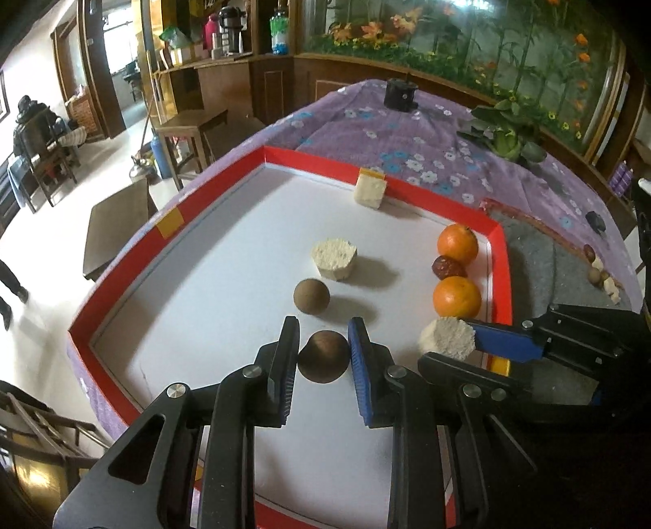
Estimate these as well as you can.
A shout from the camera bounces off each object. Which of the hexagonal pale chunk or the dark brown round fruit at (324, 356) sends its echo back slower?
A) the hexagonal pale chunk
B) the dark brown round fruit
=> A
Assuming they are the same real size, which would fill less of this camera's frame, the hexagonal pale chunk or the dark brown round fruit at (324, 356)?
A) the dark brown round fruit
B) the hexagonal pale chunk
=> B
